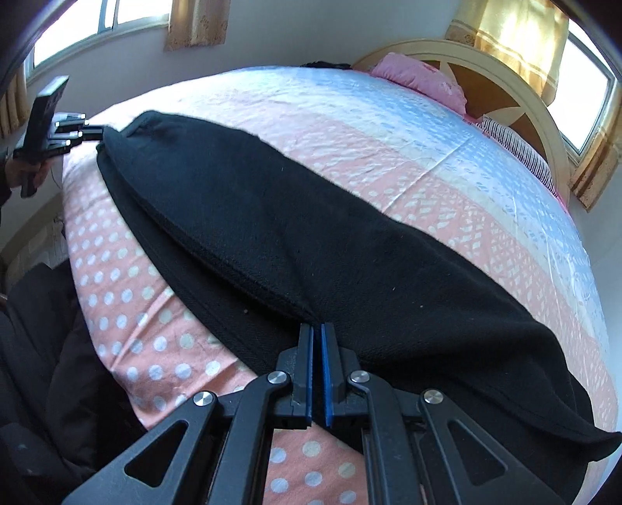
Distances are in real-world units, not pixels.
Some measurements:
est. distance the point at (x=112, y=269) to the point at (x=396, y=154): 40 centimeters.
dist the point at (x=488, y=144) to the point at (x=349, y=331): 108 centimeters.
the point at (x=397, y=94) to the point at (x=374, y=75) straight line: 48 centimeters.
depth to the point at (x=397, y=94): 77 centimeters.
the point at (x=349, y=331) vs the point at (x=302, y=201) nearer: The point at (x=349, y=331).
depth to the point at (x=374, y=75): 104 centimeters.
